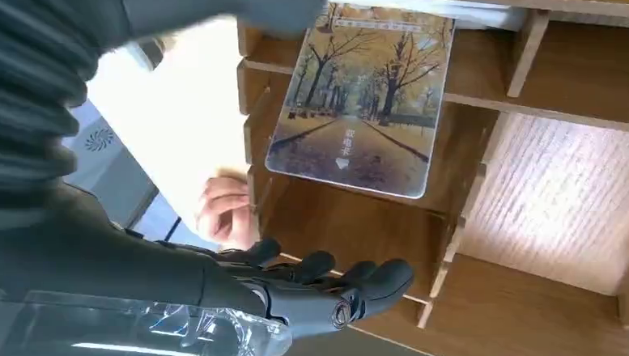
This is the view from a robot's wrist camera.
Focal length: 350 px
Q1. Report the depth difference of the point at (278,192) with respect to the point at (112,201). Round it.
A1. Around -0.90 meters, I think.

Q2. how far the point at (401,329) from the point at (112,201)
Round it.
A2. Approximately 1.17 meters.

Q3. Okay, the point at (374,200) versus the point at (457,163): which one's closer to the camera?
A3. The point at (457,163) is in front.

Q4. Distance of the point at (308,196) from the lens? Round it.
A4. Somewhere near 0.22 meters.

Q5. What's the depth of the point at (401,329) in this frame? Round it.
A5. Roughly 0.19 meters from the viewpoint.

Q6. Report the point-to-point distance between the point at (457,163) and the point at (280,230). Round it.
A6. Around 0.11 meters.

